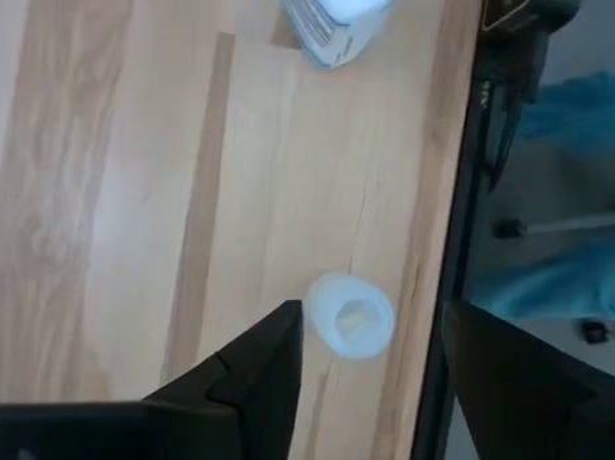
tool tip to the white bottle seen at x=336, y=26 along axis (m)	0.109
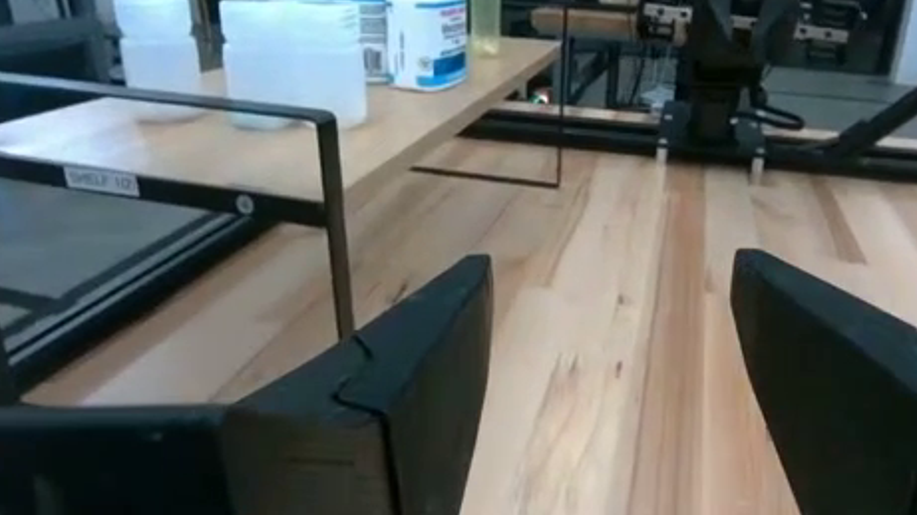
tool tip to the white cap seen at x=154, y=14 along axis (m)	0.218
